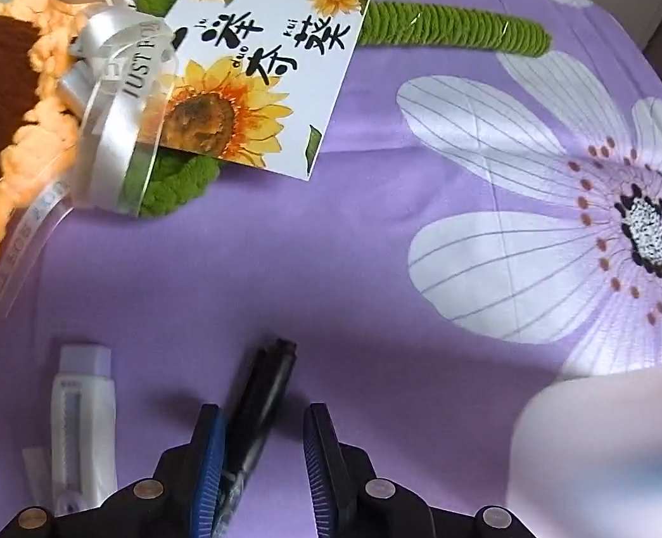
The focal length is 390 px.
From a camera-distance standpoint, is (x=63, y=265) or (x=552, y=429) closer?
(x=552, y=429)

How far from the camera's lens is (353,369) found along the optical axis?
129 mm

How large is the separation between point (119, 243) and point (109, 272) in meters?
0.013

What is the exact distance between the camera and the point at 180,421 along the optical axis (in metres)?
0.122

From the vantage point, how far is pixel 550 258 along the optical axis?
142 mm

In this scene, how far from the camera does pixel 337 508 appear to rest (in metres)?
0.069

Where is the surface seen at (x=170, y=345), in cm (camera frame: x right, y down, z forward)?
(-5.8, 2.7, 13.0)

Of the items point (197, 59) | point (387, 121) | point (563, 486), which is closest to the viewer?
point (563, 486)

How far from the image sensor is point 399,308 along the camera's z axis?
0.444 ft

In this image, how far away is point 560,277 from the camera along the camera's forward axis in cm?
14.0

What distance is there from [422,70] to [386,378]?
0.143 metres

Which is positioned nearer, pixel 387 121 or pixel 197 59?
pixel 197 59

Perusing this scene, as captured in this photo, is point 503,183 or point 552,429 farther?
point 503,183

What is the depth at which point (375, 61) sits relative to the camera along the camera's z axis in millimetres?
171

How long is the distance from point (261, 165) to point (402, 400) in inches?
3.63

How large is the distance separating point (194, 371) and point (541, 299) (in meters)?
0.134

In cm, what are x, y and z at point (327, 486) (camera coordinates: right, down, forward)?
(0.1, 4.8, 7.7)

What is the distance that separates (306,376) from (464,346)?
0.186 feet

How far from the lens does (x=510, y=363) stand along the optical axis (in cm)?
12.9

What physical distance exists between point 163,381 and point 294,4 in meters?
0.169

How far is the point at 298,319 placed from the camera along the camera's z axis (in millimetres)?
134

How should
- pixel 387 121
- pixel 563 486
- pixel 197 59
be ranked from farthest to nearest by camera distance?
pixel 387 121, pixel 197 59, pixel 563 486

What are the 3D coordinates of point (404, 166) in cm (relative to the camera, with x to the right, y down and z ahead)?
(3.0, -4.1, 15.3)
